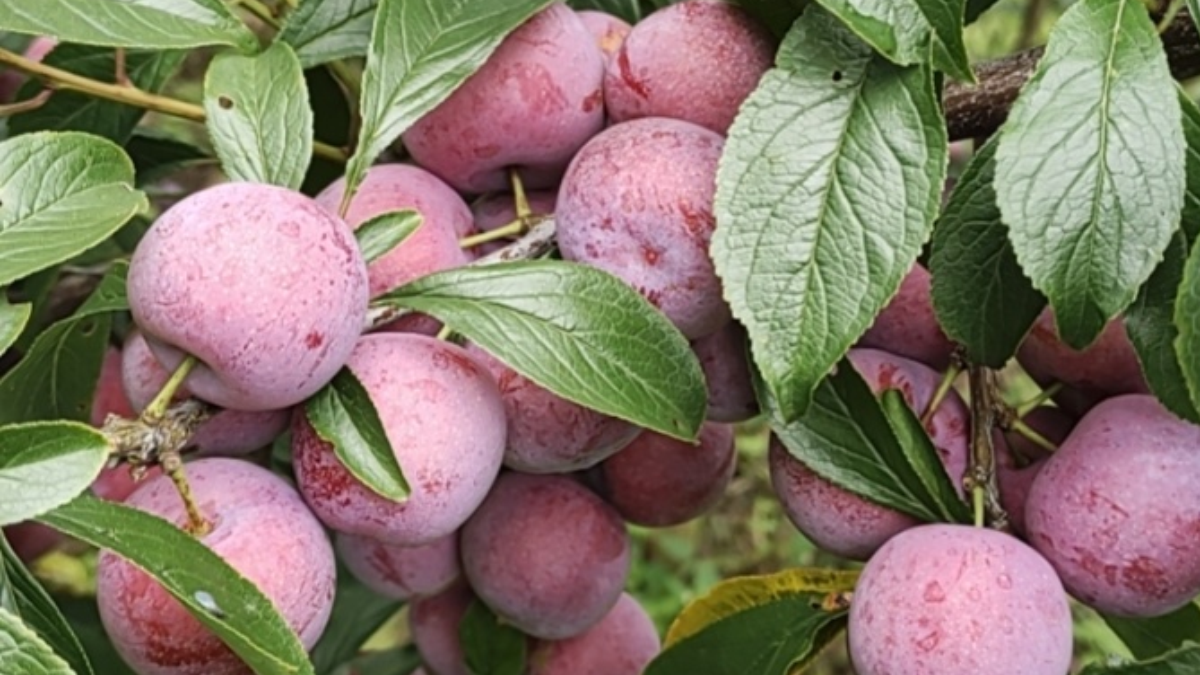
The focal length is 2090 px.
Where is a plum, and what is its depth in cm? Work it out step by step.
Pixel: (250, 295)
Endpoints: (140, 236), (352, 349)
Apparent size = √((352 − 140)² + (349 − 236)²) = 240 px
Real size ≈ 4.4 cm
Depth = focal length × real size ÷ apparent size = 2090 × 4.4 ÷ 240 = 38.3 cm
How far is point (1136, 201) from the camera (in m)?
0.375
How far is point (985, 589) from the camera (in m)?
0.420
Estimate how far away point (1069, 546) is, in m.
0.432
